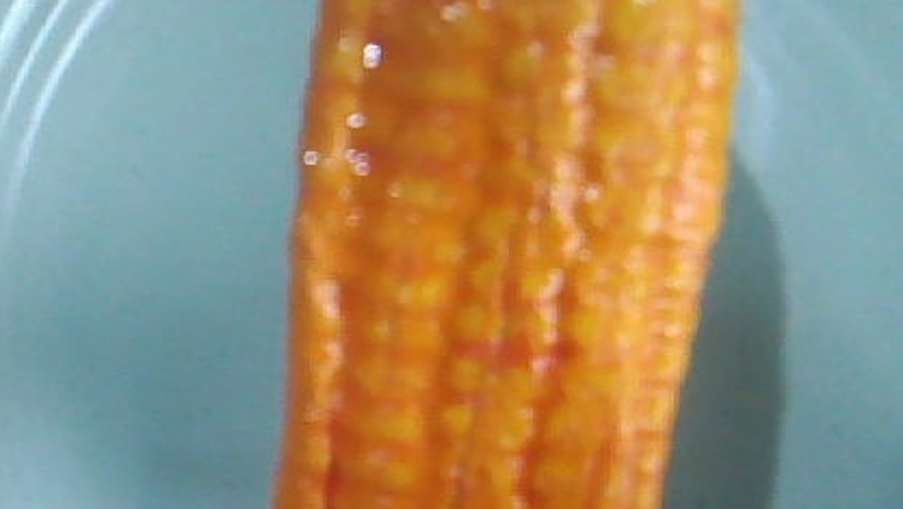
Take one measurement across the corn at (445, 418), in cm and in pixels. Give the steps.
Real size ≈ 3.6 cm
Edges: (288, 401), (671, 443)
Size in the image = sqrt((671 - 288)^2 + (443 - 401)^2) = 385 px
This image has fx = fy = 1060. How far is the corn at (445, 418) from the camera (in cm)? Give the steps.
Distance = focal length * real size / size in the image = 1060 * 3.6 / 385 = 9.9 cm
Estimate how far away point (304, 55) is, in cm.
16.5
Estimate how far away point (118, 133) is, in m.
0.174
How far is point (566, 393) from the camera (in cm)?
9.5
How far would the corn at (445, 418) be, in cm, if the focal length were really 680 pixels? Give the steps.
Distance = focal length * real size / size in the image = 680 * 3.6 / 385 = 6.4 cm
